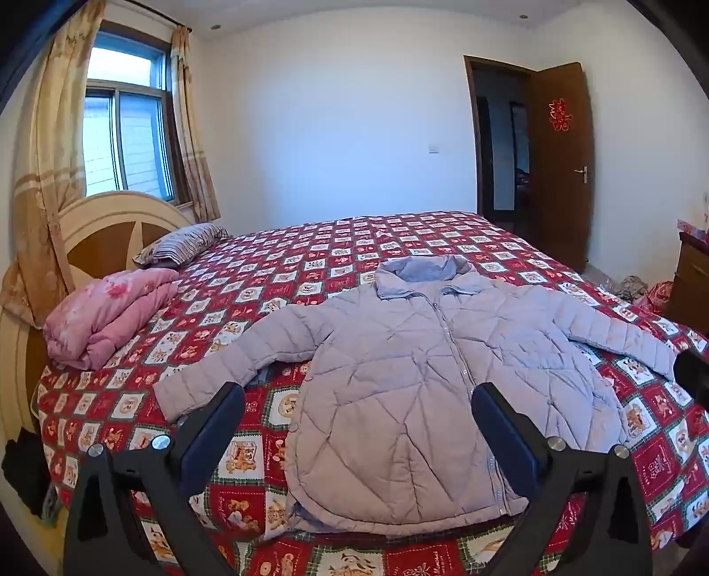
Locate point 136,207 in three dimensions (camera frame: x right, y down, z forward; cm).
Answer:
(-125.5, -55.5, 109.9)

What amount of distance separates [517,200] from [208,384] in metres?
4.792

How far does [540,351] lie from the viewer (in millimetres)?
365

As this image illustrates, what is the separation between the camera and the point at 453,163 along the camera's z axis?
219.2 cm

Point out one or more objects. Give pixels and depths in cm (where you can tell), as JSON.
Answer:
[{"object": "striped pillow", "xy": [182, 244], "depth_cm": 120.5}, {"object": "red patterned bedspread", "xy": [310, 266], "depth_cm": 95.6}, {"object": "folded pink quilt", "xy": [107, 319]}, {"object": "light lilac quilted puffer jacket", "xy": [412, 381], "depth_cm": 37.8}]

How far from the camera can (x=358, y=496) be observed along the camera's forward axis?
24.8 cm

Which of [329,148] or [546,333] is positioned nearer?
[546,333]

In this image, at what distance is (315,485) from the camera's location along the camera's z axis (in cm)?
25.9

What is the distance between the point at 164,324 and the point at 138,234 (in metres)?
0.919

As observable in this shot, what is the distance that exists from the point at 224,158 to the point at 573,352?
8.616 ft

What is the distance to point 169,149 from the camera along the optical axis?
1450mm

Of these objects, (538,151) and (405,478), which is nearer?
(405,478)

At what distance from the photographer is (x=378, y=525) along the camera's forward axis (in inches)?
8.77

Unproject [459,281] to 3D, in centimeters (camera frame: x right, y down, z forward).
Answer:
(24.8, -5.7, 62.7)

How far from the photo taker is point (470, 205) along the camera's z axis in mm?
2379

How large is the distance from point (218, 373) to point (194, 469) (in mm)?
459

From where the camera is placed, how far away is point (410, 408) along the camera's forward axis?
339 millimetres

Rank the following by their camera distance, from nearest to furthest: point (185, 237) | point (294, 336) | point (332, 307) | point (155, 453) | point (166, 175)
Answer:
point (155, 453)
point (294, 336)
point (332, 307)
point (185, 237)
point (166, 175)
